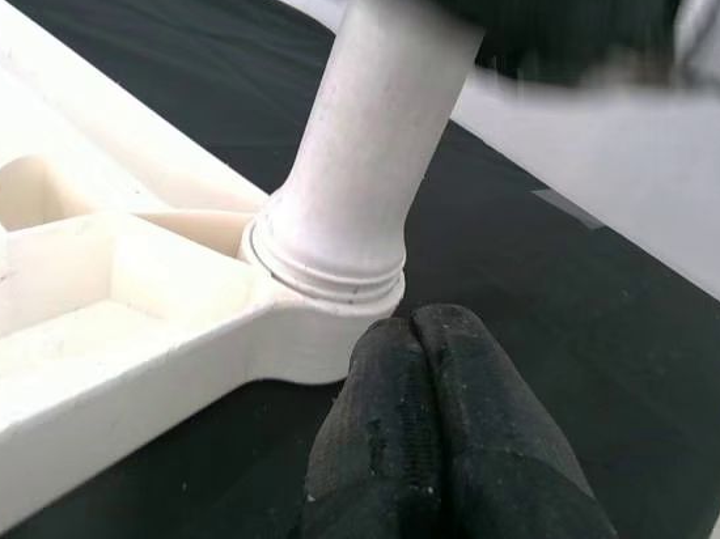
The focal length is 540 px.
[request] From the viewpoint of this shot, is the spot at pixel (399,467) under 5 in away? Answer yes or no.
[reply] yes
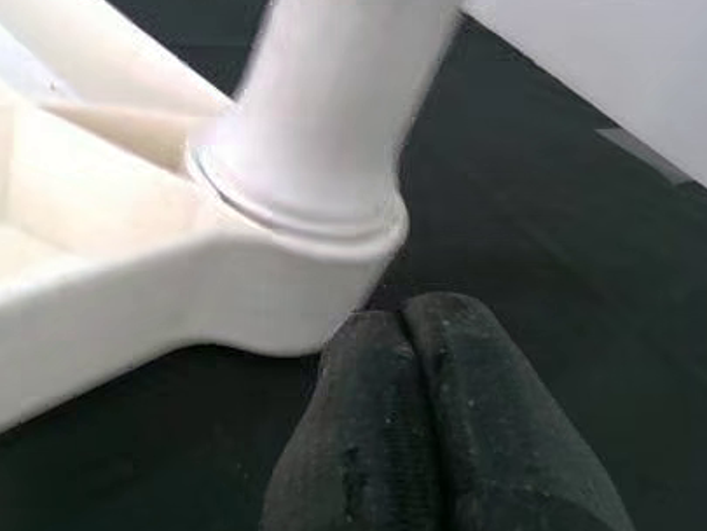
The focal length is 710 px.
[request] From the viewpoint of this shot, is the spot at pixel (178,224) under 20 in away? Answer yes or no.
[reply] yes
